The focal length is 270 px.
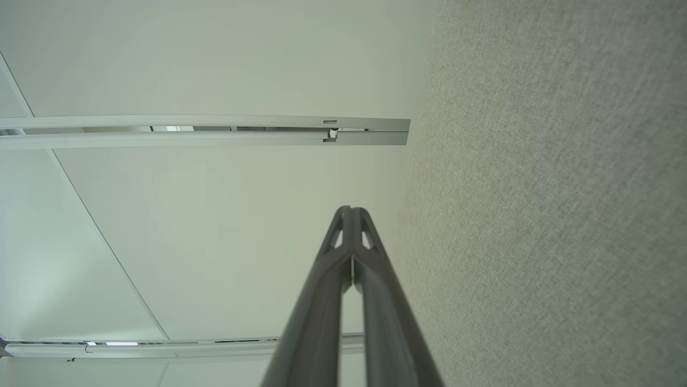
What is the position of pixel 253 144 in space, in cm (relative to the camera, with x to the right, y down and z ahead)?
(-18.8, -10.0, 55.6)

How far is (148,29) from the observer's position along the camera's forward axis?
0.443 meters

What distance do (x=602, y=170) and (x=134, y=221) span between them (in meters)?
0.814

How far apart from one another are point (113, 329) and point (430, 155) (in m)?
1.141

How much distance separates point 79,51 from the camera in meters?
0.456

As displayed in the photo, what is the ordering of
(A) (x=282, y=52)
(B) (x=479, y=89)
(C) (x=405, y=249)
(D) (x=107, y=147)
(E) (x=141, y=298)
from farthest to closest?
(E) (x=141, y=298)
(D) (x=107, y=147)
(A) (x=282, y=52)
(C) (x=405, y=249)
(B) (x=479, y=89)

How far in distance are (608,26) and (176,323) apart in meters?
1.072

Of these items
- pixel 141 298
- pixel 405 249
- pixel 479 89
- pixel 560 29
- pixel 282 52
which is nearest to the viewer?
pixel 560 29

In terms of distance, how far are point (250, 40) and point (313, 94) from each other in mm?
142

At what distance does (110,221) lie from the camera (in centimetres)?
64.1

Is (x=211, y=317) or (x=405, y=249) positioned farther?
(x=211, y=317)

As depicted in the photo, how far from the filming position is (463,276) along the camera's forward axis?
23.6cm

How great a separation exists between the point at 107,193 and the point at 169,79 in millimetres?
329

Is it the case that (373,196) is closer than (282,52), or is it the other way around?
(282,52)

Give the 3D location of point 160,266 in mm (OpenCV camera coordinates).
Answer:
(-504, 202, 718)

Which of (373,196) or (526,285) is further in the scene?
(373,196)

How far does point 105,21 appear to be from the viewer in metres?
0.433

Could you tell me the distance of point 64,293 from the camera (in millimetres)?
797

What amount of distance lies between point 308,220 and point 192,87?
1.212 ft

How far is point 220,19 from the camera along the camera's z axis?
0.444 m

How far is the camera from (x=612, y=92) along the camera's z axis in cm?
11.0

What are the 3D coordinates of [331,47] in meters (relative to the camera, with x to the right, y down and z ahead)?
(-0.021, -0.266, 0.482)

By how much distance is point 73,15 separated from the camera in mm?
429
